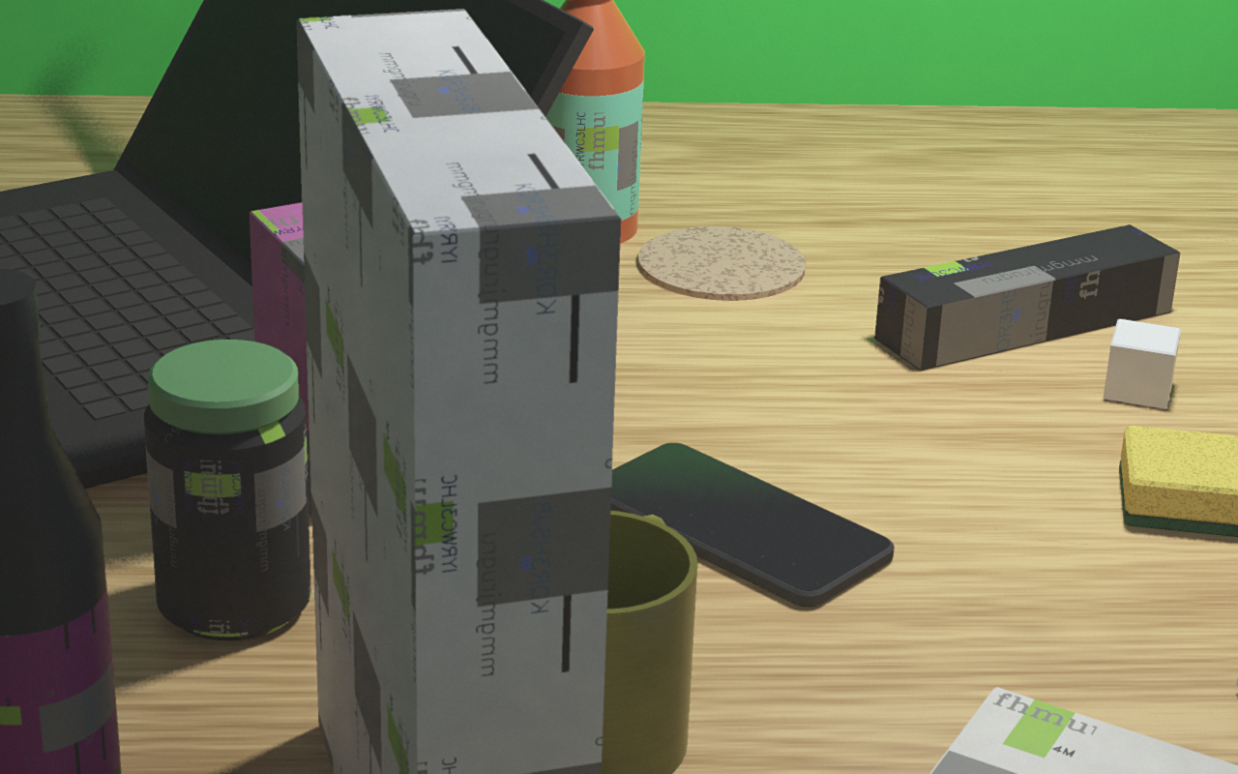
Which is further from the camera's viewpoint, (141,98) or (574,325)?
(141,98)

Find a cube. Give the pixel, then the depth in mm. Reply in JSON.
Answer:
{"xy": [1141, 364], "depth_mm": 1204}

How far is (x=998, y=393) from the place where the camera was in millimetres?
1222

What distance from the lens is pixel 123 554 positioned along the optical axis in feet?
3.439

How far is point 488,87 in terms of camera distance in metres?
0.744

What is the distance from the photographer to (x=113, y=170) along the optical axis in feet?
4.680

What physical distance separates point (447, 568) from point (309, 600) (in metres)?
0.331

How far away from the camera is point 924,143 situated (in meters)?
1.549

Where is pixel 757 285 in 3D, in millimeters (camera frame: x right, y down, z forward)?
(80, -58, 1325)

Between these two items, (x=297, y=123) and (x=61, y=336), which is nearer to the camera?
(x=61, y=336)

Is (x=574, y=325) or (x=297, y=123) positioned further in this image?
(x=297, y=123)

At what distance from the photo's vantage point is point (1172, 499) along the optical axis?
42.96 inches

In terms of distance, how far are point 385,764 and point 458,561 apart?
12.2cm

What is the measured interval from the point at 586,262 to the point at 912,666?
0.391 m

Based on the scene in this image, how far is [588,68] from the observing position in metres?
1.323

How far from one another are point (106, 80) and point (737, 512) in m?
0.689

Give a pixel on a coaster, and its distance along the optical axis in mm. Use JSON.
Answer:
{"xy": [722, 263], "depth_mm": 1351}

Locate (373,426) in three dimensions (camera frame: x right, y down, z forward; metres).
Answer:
(-0.078, 0.012, 0.732)

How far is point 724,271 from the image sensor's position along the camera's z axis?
134.1cm
